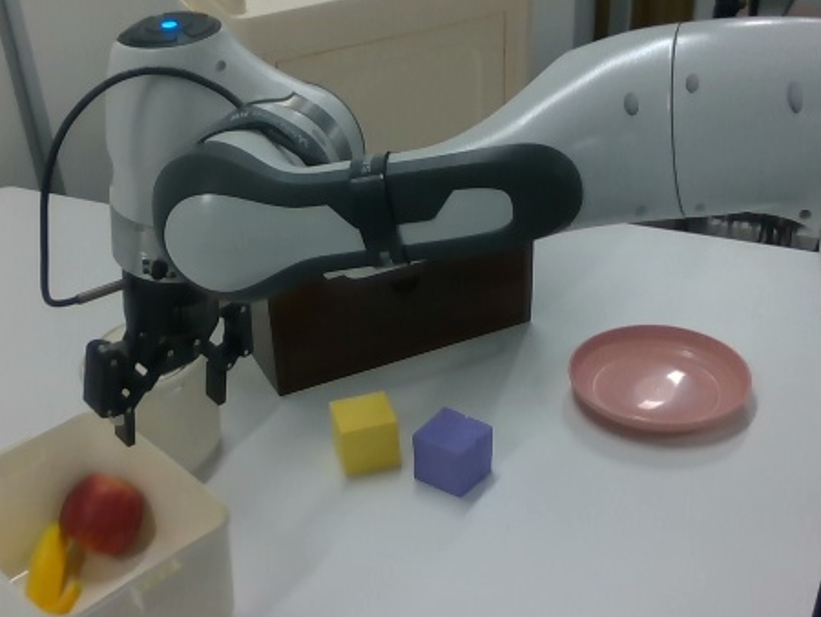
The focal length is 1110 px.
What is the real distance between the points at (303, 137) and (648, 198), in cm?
21.3
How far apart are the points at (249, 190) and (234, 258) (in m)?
0.041
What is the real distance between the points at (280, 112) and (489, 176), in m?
0.165
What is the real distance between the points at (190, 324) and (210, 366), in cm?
11.2
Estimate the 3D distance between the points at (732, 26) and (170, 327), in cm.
44.0
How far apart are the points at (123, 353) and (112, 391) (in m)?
0.031
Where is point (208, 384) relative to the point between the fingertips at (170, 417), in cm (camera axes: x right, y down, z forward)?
3.1, -2.7, 1.9
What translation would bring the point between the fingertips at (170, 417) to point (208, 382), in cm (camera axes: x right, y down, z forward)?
3.1, -2.8, 1.8
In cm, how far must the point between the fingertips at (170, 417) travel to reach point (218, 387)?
4.7
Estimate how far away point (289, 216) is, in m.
0.641
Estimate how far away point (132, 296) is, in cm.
83.3
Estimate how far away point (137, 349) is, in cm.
85.6
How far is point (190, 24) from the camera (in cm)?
72.6
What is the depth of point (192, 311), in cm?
83.5
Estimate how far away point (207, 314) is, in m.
0.848
